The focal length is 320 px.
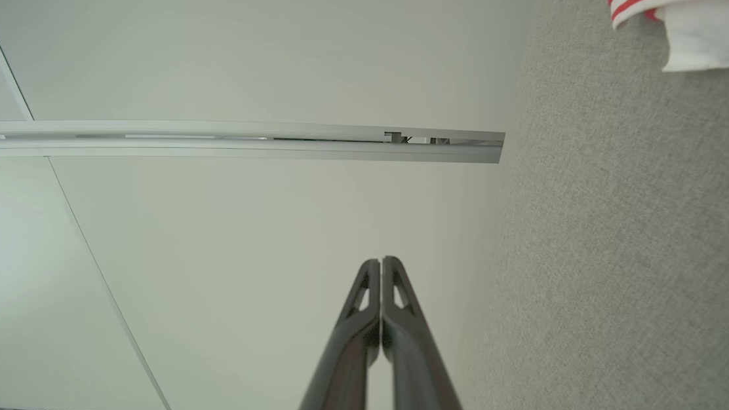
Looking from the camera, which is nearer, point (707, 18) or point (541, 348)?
point (707, 18)

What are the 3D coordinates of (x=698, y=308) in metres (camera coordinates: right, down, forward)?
(0.143, 0.044, 0.124)

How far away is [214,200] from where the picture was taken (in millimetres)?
768

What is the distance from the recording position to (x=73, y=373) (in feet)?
3.359

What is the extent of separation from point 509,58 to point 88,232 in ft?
3.423

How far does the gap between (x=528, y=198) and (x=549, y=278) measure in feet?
0.275

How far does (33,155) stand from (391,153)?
0.813 meters

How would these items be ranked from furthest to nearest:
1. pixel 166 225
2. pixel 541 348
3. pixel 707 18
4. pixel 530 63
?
1. pixel 166 225
2. pixel 530 63
3. pixel 541 348
4. pixel 707 18

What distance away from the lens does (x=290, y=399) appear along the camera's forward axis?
99.4 centimetres

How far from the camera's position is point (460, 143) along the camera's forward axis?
688 millimetres

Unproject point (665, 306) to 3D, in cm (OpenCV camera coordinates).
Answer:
(14.3, 4.7, 14.0)

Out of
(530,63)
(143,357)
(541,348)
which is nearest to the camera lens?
(541,348)

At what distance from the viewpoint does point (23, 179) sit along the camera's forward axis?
78.0 centimetres

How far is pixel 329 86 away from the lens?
26.23 inches

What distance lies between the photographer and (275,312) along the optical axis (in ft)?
2.857

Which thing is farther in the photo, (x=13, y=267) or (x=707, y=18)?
(x=13, y=267)

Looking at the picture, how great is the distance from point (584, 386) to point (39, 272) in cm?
124.0

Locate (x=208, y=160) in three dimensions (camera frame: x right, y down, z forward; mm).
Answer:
(-341, -97, 735)

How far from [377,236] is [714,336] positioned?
2.178ft

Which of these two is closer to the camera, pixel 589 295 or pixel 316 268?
pixel 589 295

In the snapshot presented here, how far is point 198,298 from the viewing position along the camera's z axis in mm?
874

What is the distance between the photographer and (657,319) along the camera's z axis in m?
0.143

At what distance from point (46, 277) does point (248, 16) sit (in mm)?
888
